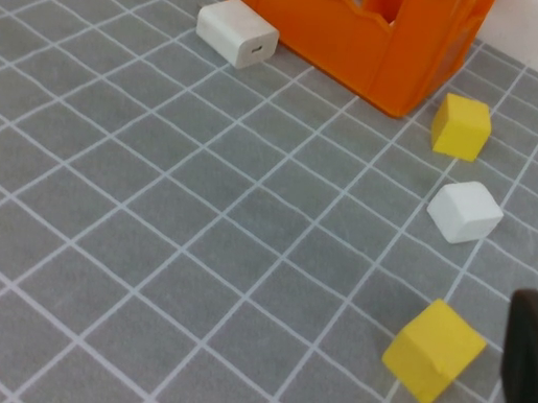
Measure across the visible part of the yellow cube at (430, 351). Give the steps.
Actual size ≈ 4.8 cm
Opposite edges: (401, 381), (463, 319)
Size in the image = √((463 − 401)² + (381 − 319)²) = 88 px
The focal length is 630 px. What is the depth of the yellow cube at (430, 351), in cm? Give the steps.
Depth = focal length × actual size / size in the image = 630 × 4.8 / 88 = 34.4 cm
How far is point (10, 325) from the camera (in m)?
0.319
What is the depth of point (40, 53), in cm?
46.4
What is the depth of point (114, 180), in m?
0.400
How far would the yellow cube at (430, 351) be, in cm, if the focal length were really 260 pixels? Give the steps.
Depth = focal length × actual size / size in the image = 260 × 4.8 / 88 = 14.2 cm
